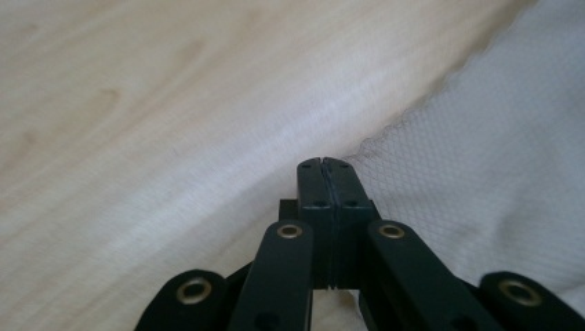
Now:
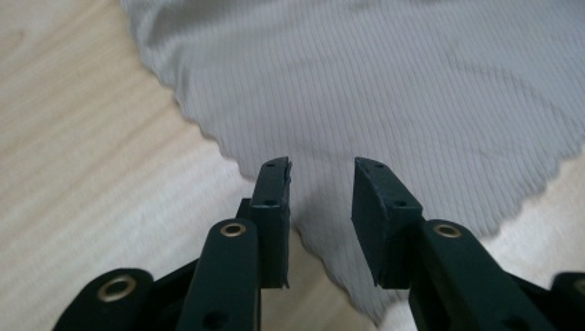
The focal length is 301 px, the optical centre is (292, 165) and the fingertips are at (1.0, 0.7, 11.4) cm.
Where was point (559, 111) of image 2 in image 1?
out of view
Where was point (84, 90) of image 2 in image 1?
[182, 174]
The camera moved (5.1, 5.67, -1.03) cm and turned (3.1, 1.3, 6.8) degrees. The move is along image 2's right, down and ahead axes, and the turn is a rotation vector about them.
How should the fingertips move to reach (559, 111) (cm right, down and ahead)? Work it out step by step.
In image 1: out of view, so can't triangulate
Estimated depth ≈ 13.7 cm
Right of the camera ≈ 12.3 cm
Down from the camera ≈ -2.5 cm
From the fingertips = (right, down, depth) - fingertips = (12.3, -2.5, 13.7) - (1.0, 0.7, 11.4) = (11.3, -3.2, 2.3) cm
If I closed now, would that point be between the fingertips? no
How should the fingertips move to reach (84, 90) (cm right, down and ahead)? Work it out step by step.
In image 1: (182, 174)
Lens distortion: small
With the camera's turn undone = (182, 174) rotated by (-3.1, -1.3, -6.8) degrees = (177, 204)
Shift in y = 204 - 90 = 114 px
Pixels from centre = 204 - 165 = 39 px
Depth = (focal length * move down - pixels from centre * move ahead) / shift = (301 * 5.67 - 39 * (-1.03)) / 114 = (1706.67 - (-40.17)) / 114 = 1746.84 / 114 = 15.3 cm
Right of the camera ≈ -10.7 cm
Down from the camera ≈ -3.9 cm
From the fingertips = (right, down, depth) - fingertips = (-10.7, -3.9, 15.3) - (1.0, 0.7, 11.4) = (-11.7, -4.6, 3.9) cm
If I closed now, would that point be between the fingertips? no
